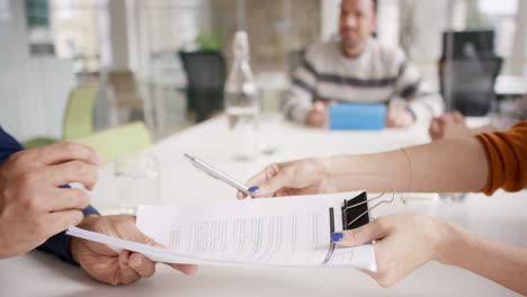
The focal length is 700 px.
Q: width of the clear drinking glass @ [136, 181]?
A. 1.8 centimeters
B. 3.9 centimeters
C. 8.1 centimeters
A: C. 8.1 centimeters
Q: Can you estimate how long the water bottle @ [242, 101] is?
A. 23.7 centimeters
B. 16.5 centimeters
A: A. 23.7 centimeters
Q: The silver pen @ [217, 173]: how wide?
A: 1.0 centimeters.
